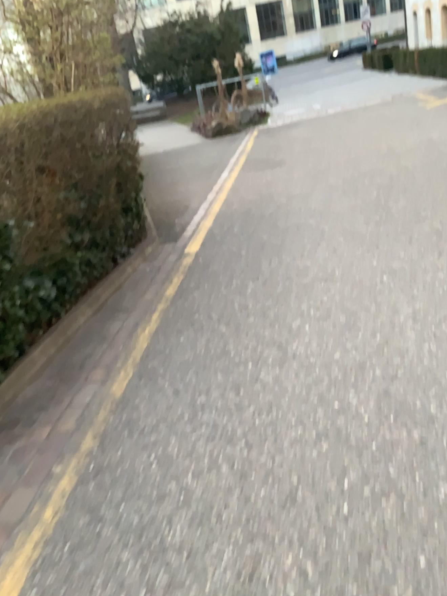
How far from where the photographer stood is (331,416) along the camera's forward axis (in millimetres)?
2334

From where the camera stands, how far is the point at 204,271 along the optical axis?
4.52 meters

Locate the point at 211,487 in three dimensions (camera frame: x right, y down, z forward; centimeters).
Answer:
(-4, 72, 208)

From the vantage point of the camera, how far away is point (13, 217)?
3177mm

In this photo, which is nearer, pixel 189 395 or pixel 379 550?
pixel 379 550

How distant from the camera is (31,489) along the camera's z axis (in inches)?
90.9

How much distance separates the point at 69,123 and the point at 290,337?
85.3 inches

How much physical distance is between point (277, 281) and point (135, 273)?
1.38m

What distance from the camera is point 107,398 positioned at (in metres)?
2.90

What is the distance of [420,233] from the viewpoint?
4.23m

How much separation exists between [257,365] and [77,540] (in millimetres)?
1262

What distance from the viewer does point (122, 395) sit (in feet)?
9.49

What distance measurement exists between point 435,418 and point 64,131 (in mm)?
2952

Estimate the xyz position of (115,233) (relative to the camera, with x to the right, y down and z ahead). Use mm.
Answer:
(-935, -562, 4703)

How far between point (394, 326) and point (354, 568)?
1.55 m

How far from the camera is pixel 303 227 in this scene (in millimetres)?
4980

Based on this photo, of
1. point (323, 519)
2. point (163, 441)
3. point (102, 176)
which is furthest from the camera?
point (102, 176)

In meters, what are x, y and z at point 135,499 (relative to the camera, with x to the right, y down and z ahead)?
(-0.34, 0.78, 2.11)

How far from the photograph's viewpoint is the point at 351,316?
316 cm

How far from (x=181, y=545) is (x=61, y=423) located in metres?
1.15

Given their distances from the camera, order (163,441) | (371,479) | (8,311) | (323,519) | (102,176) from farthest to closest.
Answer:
(102,176)
(8,311)
(163,441)
(371,479)
(323,519)

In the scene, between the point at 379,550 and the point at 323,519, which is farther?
the point at 323,519

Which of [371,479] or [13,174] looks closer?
[371,479]
